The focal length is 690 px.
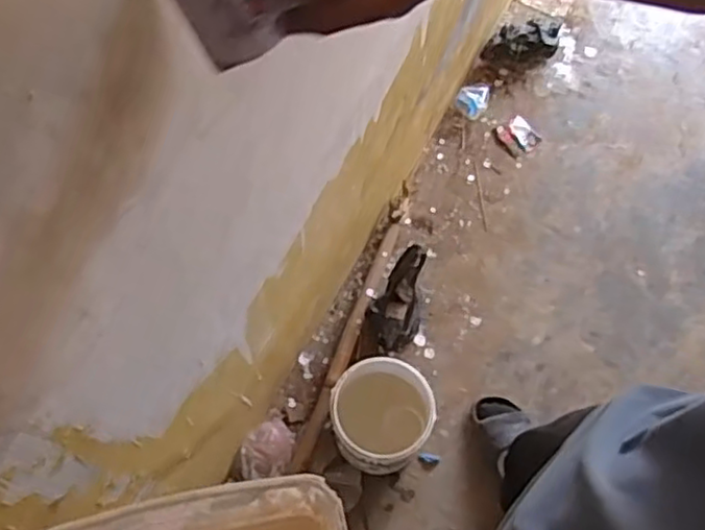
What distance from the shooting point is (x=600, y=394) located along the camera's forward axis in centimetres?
137.8

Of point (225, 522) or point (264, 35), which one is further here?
point (264, 35)

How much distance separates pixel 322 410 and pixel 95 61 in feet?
3.398

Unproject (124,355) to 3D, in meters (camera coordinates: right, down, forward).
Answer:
(-0.219, 0.087, 0.665)

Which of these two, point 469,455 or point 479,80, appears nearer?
point 469,455

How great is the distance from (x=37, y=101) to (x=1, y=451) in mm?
290

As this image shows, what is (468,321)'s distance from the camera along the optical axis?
143.5 cm

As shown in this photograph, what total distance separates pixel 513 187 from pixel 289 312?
0.659m

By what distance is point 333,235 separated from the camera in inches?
47.02

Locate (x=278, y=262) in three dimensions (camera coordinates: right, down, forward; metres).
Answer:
(-0.102, -0.004, 0.963)

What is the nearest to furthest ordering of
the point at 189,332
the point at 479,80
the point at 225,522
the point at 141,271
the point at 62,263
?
the point at 225,522 → the point at 62,263 → the point at 141,271 → the point at 189,332 → the point at 479,80

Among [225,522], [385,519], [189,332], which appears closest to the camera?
[225,522]

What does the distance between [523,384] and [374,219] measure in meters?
0.446

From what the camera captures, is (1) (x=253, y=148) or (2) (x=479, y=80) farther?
(2) (x=479, y=80)

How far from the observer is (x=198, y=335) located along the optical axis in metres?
0.813

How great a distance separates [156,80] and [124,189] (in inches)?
3.44

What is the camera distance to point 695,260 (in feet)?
4.868

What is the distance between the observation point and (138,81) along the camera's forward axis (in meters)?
0.478

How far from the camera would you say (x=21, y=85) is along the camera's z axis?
1.259 feet

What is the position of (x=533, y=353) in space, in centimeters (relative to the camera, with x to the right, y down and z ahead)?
(36.7, 17.9, 140.5)

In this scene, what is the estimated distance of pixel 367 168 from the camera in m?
1.192

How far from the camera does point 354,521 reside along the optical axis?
4.181ft

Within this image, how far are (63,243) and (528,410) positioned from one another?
1081 millimetres
